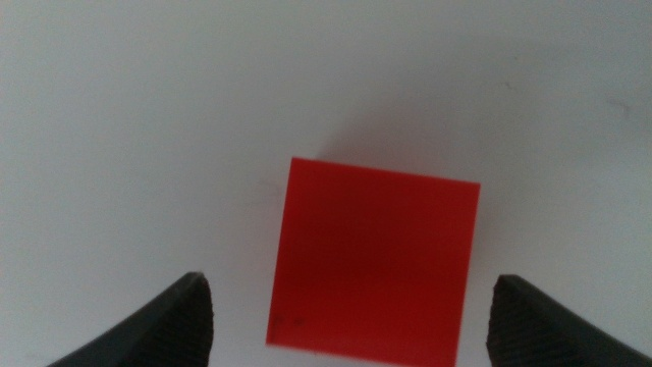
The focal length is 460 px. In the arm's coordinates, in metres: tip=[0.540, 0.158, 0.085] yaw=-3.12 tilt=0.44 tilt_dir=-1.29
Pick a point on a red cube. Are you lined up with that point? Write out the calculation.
Red cube: pixel (374, 248)
Going straight down, the gripper lands at: (356, 291)
Offset right in the picture ≈ 0.005 m
Offset up in the picture ≈ 0.013 m
Picture right, in the arm's axes = (cos(yaw), sin(yaw)) = (cos(-3.12), sin(-3.12)) = (-1.000, -0.022)
Picture up, in the arm's axes = (-sin(yaw), cos(yaw)) = (0.022, -1.000)
Move = offset right × picture right + offset up × picture up = 0.005 × (-1.000, -0.022) + 0.013 × (0.022, -1.000) = (-0.005, -0.013) m
Goal = tip + move = (0.540, 0.158) + (-0.005, -0.013) = (0.535, 0.145) m
Distance to move = √((-0.005)² + (-0.013)²) = 0.014 m
Lined up (within 0.02 m)? 0.014 < 0.02, so yes
